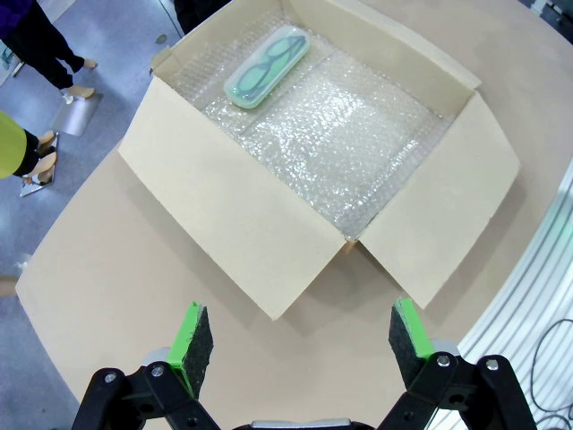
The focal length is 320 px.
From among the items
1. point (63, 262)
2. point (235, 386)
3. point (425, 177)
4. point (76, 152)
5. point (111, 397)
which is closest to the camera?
point (111, 397)

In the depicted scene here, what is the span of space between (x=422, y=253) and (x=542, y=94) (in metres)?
0.431

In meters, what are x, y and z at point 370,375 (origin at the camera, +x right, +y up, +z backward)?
(0.108, -0.201, -0.376)

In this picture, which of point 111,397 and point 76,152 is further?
point 76,152

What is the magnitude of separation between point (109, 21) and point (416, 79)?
8.019 ft

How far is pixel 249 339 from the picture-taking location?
406 millimetres

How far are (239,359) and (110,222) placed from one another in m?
0.292

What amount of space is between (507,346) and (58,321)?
713 mm

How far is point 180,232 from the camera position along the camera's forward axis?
0.450m

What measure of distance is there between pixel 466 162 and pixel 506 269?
0.584ft

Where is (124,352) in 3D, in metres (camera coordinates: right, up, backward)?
(-0.245, -0.200, -0.419)

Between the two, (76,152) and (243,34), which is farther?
(76,152)

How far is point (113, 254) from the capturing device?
0.455 meters

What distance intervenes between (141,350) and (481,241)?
0.511 m

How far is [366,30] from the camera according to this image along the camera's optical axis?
1.305 ft

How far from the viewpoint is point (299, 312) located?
15.99 inches

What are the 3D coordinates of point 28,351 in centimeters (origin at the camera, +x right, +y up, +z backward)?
(-157.3, -80.2, -140.2)

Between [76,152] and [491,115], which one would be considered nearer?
[491,115]

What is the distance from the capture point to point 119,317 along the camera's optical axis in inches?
17.01

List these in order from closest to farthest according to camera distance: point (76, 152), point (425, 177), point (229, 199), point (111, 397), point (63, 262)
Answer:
point (111, 397)
point (425, 177)
point (229, 199)
point (63, 262)
point (76, 152)

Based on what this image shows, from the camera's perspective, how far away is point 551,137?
40.9 centimetres

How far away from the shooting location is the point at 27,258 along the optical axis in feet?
4.968

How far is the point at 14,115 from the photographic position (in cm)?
181.4
